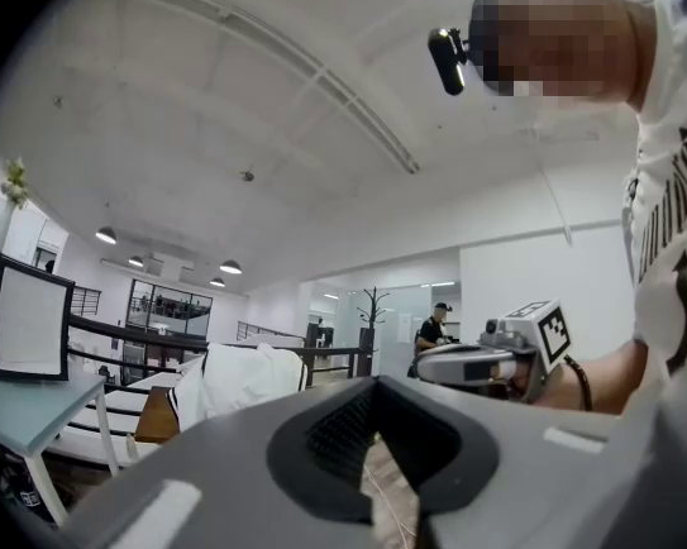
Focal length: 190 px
**Question:** Estimate the extra distance from the camera to the spot at (x=466, y=124) compared with the white jacket near (x=242, y=381).
**Answer:** The spot at (x=466, y=124) sits 3.7 feet further back.

**Question:** From the camera's point of view, is the spot at (x=524, y=156) or the spot at (x=415, y=314) farther away?
**Answer:** the spot at (x=415, y=314)

**Question:** What is the true 3D distance from the white jacket near (x=242, y=381) to the spot at (x=196, y=219)?
**Answer:** 18.7 feet or so.

**Question:** Taking the spot at (x=519, y=194) as the reference, how far behind it is the spot at (x=290, y=186) in depth?
**Answer:** The spot at (x=290, y=186) sits 6.9 feet further back.

**Question:** Depth estimate for the spot at (x=209, y=186), please.
**Answer:** It's 11.2 feet away.

**Question:** distance camera the spot at (x=196, y=219)
**Answer:** That's 14.8 feet.

**Question:** What's the as-the-crow-flies distance from the spot at (x=524, y=156) to the spot at (x=415, y=314)?
**Answer:** I'd say 11.4 feet.

**Question:** Quick check: how far is the spot at (x=519, y=194) from the spot at (x=209, y=186)?
**Answer:** Roughly 16.5 feet.

